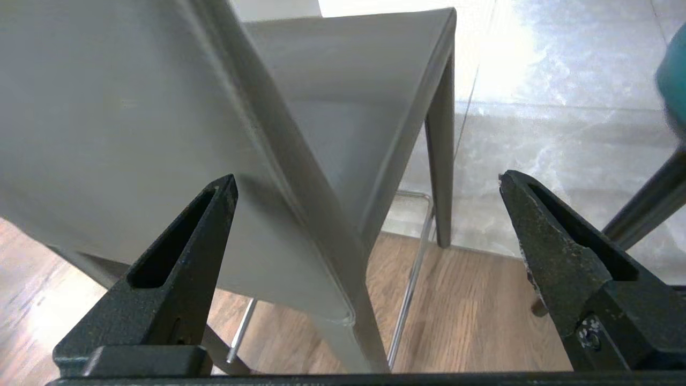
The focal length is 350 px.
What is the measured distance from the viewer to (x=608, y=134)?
3.210 ft

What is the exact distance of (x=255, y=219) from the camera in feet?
0.55

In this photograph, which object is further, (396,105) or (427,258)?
(427,258)

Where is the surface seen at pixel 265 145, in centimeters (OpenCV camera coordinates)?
(-2.9, -1.8, 12.6)

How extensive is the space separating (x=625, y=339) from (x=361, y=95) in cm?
30.0

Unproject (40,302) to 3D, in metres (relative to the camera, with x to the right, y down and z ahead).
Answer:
(-0.876, 0.307, 0.979)

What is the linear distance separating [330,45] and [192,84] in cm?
34.9

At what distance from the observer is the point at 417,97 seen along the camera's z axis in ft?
1.06

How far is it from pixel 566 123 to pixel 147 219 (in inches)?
46.45

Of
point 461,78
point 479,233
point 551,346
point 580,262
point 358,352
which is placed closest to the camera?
point 580,262

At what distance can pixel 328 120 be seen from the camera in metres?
0.32

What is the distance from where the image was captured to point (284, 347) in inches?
29.76

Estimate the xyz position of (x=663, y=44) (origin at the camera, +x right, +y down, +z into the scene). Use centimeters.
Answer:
(112.5, -53.4, 120.1)

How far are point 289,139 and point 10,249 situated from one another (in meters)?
1.53

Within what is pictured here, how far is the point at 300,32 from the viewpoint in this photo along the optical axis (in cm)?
47.2

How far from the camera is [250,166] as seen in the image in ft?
0.44

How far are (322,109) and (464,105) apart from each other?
0.98 metres

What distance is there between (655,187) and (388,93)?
0.962 feet

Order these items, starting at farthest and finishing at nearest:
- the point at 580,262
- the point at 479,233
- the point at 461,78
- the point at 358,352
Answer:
1. the point at 461,78
2. the point at 479,233
3. the point at 358,352
4. the point at 580,262

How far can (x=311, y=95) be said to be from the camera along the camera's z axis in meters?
0.35

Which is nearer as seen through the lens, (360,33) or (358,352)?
(358,352)

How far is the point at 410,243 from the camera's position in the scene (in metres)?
0.87
